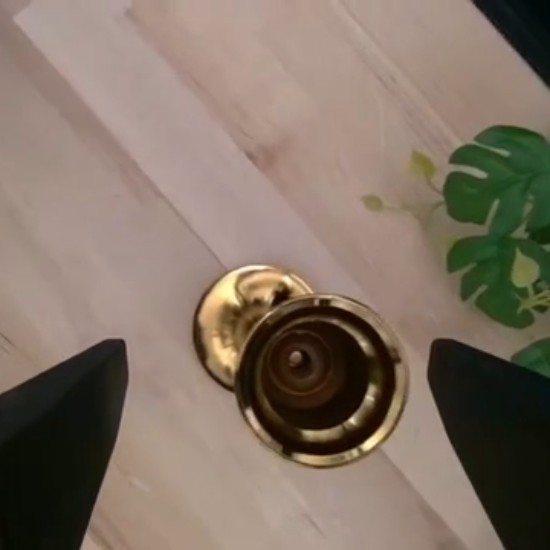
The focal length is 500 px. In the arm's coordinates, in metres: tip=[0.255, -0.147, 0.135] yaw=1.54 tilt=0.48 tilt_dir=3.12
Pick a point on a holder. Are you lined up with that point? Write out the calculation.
Holder: pixel (318, 375)
Where the gripper would land: (283, 366)
Gap right in the image ≈ 0.007 m
Gap up in the image ≈ -0.002 m
Image right, in the arm's axes = (cos(yaw), sin(yaw)) = (cos(1.54), sin(1.54)) = (0.031, 1.000)
Image up, in the arm's axes = (-sin(yaw), cos(yaw)) = (-1.000, 0.031)
Move = gap right × image right + gap up × image up = 0.007 × (0.031, 1.000) + (-0.002) × (-1.000, 0.031) = (0.002, 0.007) m
New position = tip + move = (0.255, -0.147) + (0.002, 0.007) = (0.257, -0.140) m
Distance to move = √(0.002² + 0.007²) = 0.007 m
Lined up (within 0.02 m)? 0.007 < 0.02, so yes
